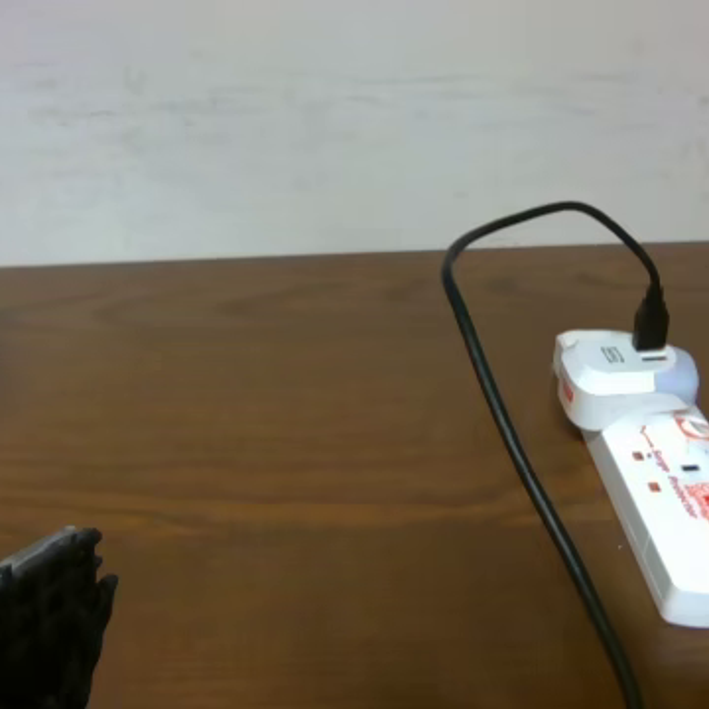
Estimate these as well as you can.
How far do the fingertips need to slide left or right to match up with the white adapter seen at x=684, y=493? 13.3 cm right.
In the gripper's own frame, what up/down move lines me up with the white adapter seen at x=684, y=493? 11.4 cm down.
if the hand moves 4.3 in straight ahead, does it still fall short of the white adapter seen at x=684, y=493 Yes.
